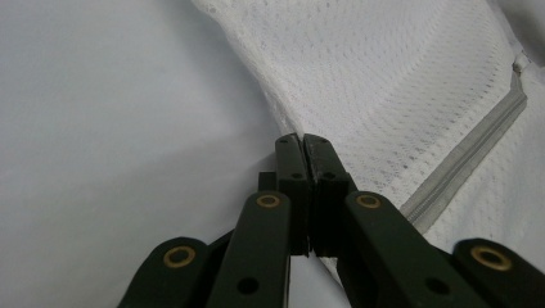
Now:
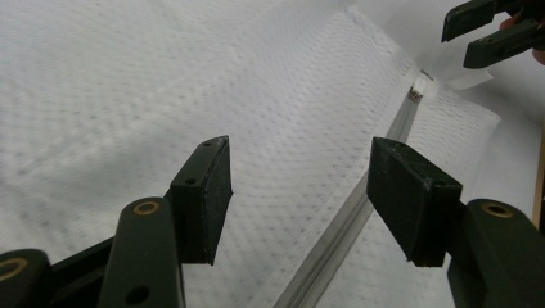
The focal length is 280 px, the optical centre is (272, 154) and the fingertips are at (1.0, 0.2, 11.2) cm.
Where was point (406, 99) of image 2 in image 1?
[512, 70]
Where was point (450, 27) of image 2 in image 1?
out of view
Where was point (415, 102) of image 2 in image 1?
[517, 74]
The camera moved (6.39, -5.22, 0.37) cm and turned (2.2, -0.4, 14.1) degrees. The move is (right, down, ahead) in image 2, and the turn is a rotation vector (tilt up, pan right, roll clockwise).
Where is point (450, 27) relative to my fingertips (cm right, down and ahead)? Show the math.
In image 1: out of view, so can't triangulate
Estimated depth ≈ 21.8 cm
Right of the camera ≈ 14.0 cm
Down from the camera ≈ -10.0 cm
Offset = (right, down, depth) − fingertips = (14.0, -10.0, 21.8) − (1.0, 0.2, 11.2) = (13.0, -10.2, 10.6) cm
Would closing now pinch that exact spot? no
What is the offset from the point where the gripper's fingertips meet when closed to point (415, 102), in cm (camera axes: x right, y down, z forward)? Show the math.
In image 1: (517, 74)
Lens distortion: small
With the camera's turn undone = (517, 74) rotated by (-2.2, 0.4, -14.1) degrees = (492, 28)
Parallax in x = 492 − 415 = 77 px
Pixels from centre = 492 − 272 = 220 px
Depth = (focal length × move right − pixels from centre × move ahead) / parallax = (280 × 6.39 − 220 × 0.37) / 77 = (1789.2 − 81.4) / 77 = 1707.8 / 77 = 22.2 cm
Right of the camera = (x − centre x) × depth / focal length = (415 − 272) × 22.2 / 280 = 11.3 cm
Down from the camera = (y − centre y) × depth / focal length = (102 − 154) × 22.2 / 280 = -4.1 cm
Offset = (right, down, depth) − fingertips = (11.3, -4.1, 22.2) − (1.0, 0.2, 11.2) = (10.3, -4.3, 11.0) cm
Would closing now pinch that exact spot? no
